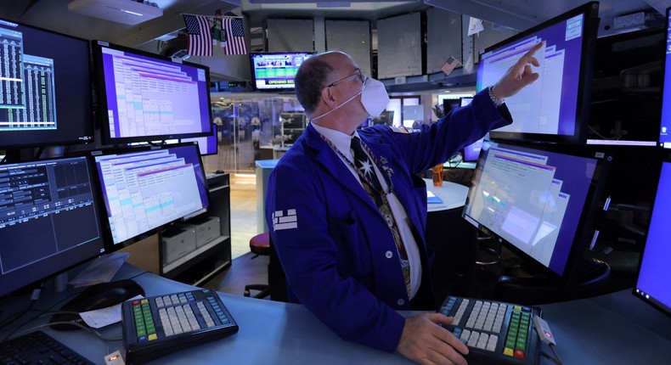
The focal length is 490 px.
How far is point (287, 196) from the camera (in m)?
1.23
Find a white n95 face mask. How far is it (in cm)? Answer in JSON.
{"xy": [368, 98], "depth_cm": 153.7}
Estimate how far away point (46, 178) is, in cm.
119.0
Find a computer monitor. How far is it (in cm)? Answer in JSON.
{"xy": [538, 202], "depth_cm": 126.7}
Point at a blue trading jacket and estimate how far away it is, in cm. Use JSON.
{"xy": [355, 227], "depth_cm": 128.9}
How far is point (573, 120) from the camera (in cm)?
117.2
